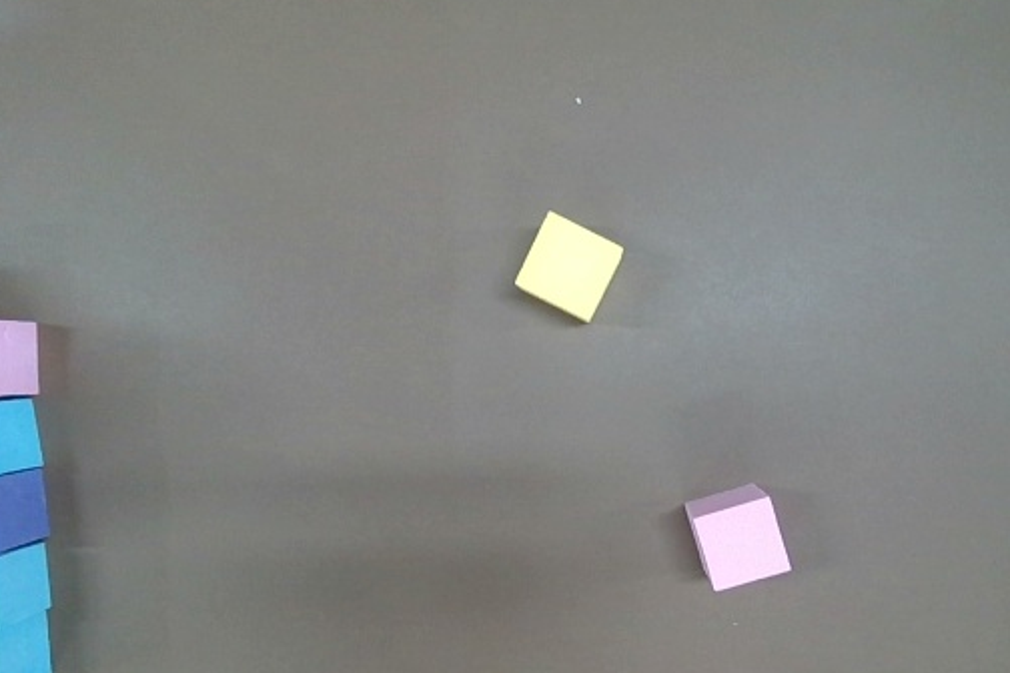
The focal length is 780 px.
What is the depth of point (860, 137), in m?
0.613
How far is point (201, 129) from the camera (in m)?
0.638
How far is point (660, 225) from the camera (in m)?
0.627
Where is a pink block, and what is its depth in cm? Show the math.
Pixel: (734, 523)
Endpoints: (698, 549), (778, 524)
Size in pixels = sqrt((778 - 698)**2 + (549 - 524)**2) = 84 px
Physical size ~ 6.3 cm
Distance = focal length * physical size / size in pixels = 780 * 6.3 / 84 = 58.5 cm
